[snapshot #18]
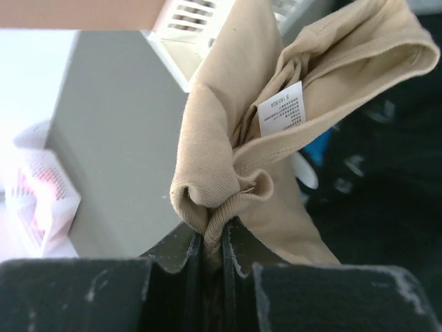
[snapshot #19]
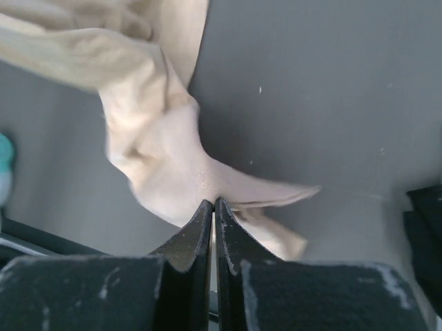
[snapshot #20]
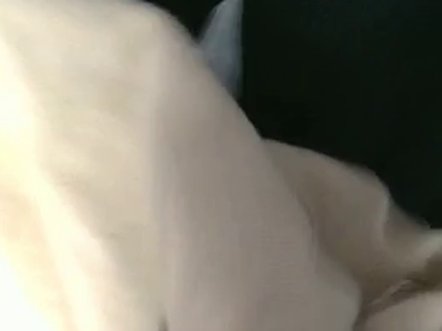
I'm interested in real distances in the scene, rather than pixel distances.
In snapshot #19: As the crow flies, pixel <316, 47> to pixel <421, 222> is 257 mm.
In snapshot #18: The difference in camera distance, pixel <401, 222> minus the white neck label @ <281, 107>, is 85 mm.
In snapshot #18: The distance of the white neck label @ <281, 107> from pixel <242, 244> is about 113 mm.
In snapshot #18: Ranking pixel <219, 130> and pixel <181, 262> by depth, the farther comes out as pixel <219, 130>.
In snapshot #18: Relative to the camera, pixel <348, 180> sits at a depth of 276 mm.
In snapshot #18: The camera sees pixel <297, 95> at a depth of 173 mm.
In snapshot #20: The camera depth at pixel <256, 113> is 162 mm.
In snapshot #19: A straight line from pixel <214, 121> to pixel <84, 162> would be 248 mm long.
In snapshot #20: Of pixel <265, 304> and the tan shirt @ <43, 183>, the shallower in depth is pixel <265, 304>.
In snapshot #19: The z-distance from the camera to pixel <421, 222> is 282 mm.
